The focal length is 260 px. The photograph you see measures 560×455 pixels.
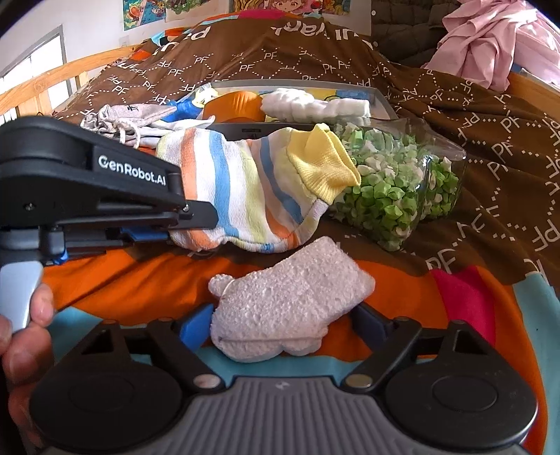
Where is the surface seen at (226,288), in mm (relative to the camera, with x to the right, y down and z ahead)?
(-30, 24, 134)

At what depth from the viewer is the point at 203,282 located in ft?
0.57

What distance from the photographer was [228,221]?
0.18 metres

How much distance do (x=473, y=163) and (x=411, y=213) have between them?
0.17 meters

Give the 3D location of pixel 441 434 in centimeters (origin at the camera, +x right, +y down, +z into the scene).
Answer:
(3.1, 3.7, 3.3)

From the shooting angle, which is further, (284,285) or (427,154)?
(427,154)

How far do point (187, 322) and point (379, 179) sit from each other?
0.576ft

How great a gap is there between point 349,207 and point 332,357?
13.3 cm

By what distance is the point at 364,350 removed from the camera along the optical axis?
0.408 feet

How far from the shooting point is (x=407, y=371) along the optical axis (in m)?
0.06

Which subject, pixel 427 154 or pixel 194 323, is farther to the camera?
pixel 427 154

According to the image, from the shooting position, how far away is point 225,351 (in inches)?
4.50

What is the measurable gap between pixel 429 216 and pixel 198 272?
0.21 meters

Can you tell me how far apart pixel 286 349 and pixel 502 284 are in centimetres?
15.5

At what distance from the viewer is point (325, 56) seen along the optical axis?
0.51 m

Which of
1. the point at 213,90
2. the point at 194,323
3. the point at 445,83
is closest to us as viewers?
the point at 194,323

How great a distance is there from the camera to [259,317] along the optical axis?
0.12 metres

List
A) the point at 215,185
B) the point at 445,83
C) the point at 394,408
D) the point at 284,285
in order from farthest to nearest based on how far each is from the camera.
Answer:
the point at 445,83 > the point at 215,185 > the point at 284,285 > the point at 394,408

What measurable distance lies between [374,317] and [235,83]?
1.774ft

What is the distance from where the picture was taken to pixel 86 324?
124 mm

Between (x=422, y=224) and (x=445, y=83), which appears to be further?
(x=445, y=83)

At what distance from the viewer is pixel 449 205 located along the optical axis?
0.692 feet

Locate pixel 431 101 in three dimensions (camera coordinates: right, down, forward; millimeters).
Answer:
(271, -259, 366)
